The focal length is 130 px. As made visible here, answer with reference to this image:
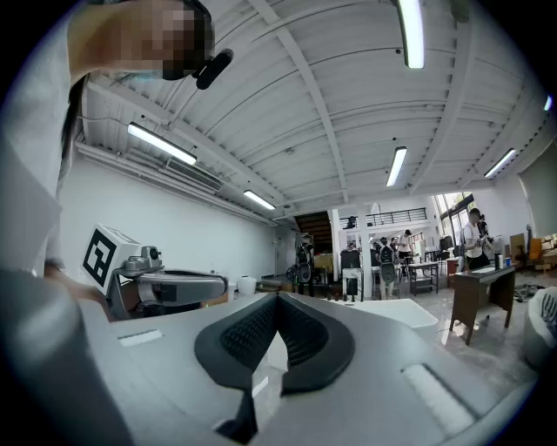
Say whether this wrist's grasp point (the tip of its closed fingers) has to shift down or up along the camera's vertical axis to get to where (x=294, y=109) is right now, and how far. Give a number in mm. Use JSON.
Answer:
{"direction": "up", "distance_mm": 1475}

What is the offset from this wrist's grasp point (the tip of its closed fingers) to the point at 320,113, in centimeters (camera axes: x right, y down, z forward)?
(48.7, -136.2, 113.1)

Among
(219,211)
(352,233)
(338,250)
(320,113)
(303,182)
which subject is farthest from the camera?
(352,233)

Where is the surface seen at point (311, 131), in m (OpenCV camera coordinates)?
(0.448, -1.334, 1.631)

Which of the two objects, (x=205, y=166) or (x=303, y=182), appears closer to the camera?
(x=205, y=166)

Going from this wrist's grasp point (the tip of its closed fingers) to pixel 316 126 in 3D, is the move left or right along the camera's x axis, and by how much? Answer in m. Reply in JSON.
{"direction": "right", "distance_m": 0.512}

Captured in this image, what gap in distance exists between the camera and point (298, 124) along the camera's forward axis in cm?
151.6

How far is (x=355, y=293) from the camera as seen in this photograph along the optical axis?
2.608m

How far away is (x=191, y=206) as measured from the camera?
110.32 inches

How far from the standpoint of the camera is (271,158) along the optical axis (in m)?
2.213

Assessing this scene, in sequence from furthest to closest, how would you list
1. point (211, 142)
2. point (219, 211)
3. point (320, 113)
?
point (219, 211), point (211, 142), point (320, 113)

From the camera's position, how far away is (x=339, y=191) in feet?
9.243

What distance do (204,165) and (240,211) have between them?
1656 millimetres

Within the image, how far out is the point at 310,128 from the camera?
1575 millimetres

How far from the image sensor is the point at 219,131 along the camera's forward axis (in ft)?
5.189

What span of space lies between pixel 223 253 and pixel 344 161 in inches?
144.24

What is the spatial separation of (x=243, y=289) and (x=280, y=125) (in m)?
3.868

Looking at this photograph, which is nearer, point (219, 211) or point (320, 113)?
point (320, 113)

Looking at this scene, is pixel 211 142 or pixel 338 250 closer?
pixel 211 142

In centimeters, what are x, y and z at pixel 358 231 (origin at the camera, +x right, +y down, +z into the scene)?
(481.6, 37.9, 741.0)

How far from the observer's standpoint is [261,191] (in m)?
3.335

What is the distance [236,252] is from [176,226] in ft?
6.182

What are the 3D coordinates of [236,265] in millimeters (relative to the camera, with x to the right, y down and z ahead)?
(-1321, 1219, 3803)

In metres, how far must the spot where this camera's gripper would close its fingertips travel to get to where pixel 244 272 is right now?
4.336

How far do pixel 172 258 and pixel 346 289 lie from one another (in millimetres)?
3960

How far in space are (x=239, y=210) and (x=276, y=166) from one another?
1.742m

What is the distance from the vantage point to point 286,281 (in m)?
4.198
